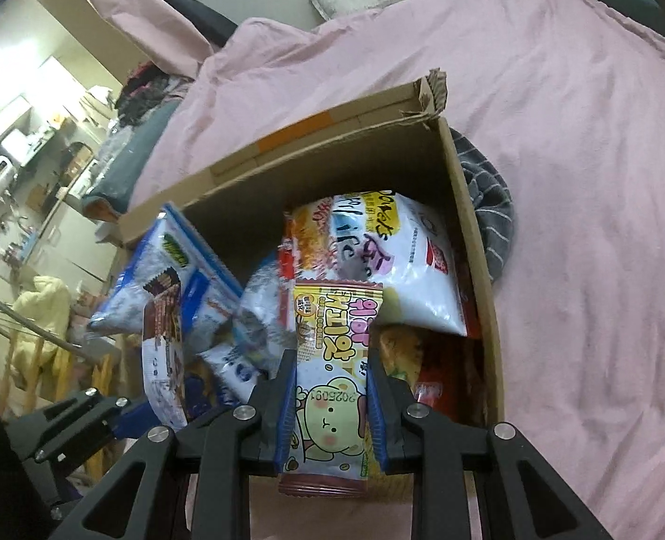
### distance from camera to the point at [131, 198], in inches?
17.2 inches

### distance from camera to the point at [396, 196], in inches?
6.0 inches

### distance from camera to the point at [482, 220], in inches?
7.8 inches

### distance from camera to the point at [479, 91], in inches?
12.4 inches

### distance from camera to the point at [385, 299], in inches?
5.0 inches

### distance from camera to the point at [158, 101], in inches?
25.8 inches

